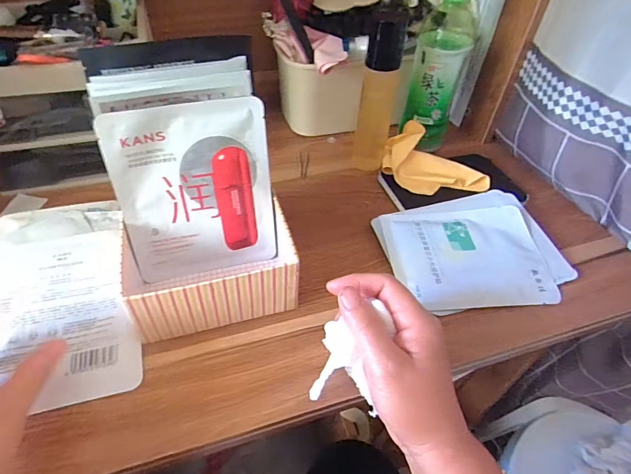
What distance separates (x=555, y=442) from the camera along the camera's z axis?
1.902 feet

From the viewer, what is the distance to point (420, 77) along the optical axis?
0.487 meters

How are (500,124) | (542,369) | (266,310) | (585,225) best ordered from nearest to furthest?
(266,310) → (585,225) → (500,124) → (542,369)

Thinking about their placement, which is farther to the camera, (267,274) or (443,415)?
(267,274)

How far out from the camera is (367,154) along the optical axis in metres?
0.520

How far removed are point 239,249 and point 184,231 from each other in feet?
0.187

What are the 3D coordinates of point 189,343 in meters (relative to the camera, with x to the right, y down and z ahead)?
(-0.112, 0.094, 0.342)

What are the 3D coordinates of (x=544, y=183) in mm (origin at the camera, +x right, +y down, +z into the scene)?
(293, -69, 513)

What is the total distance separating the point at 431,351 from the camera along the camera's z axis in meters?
0.272

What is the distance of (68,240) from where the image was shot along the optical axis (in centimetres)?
37.8

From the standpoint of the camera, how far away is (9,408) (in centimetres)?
23.9

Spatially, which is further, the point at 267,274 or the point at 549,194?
the point at 549,194

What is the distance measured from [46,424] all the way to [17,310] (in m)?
0.107

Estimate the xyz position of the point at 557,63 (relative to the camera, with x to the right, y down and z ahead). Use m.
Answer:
(0.267, -0.192, 0.435)

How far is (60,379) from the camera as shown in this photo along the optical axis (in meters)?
0.302

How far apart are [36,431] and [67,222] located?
8.06 inches

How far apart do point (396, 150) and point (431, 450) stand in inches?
13.92

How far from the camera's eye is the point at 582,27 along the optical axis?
1.322 feet

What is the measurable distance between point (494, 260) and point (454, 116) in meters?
0.289

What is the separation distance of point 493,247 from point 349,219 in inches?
6.10

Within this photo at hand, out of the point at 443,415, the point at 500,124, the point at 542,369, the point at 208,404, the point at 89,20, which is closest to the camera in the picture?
the point at 443,415

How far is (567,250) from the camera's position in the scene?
1.451 feet

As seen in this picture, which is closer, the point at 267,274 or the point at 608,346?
the point at 267,274
